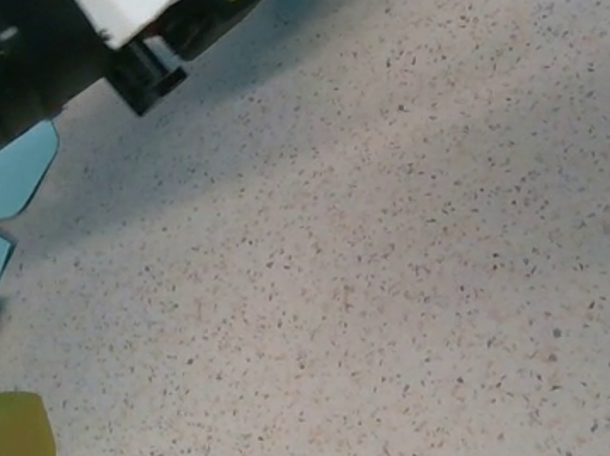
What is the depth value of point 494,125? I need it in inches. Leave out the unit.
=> 12
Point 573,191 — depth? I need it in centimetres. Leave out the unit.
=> 28
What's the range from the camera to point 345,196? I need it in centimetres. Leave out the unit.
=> 35
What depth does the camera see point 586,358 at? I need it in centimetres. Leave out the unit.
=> 26
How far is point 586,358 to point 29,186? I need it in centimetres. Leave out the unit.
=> 43
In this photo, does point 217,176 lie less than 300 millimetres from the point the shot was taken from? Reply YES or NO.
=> NO
